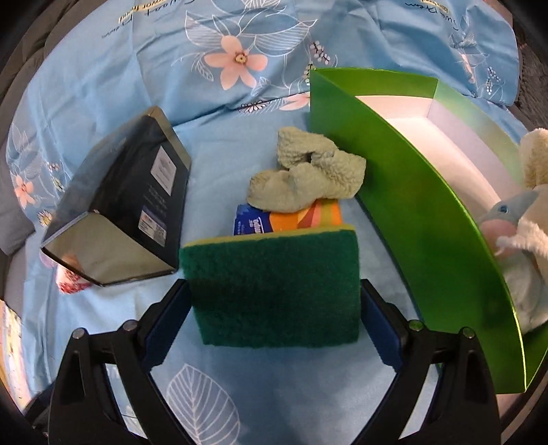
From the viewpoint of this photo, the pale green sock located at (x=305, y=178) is 11.9 cm away.
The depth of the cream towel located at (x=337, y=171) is 11.8 cm.
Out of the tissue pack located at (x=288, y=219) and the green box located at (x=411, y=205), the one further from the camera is the tissue pack.
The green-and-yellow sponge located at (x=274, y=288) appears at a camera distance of 9.3 cm.
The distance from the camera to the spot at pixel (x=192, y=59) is 21.0 cm.
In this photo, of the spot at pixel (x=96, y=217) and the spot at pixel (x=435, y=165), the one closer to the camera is the spot at pixel (x=96, y=217).
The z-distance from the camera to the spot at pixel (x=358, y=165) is 11.8 cm.
